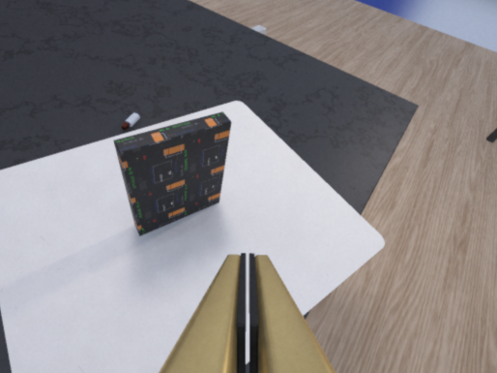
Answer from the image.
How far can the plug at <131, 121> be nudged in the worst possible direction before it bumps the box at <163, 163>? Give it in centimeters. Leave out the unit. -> 17.2
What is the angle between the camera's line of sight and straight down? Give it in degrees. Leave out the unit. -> 39
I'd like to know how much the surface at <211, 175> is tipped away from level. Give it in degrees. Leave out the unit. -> 90
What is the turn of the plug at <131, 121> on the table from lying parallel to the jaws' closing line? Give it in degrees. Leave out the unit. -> 73
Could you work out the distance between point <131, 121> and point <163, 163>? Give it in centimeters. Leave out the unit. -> 22.7
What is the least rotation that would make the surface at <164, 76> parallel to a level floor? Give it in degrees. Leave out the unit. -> 0
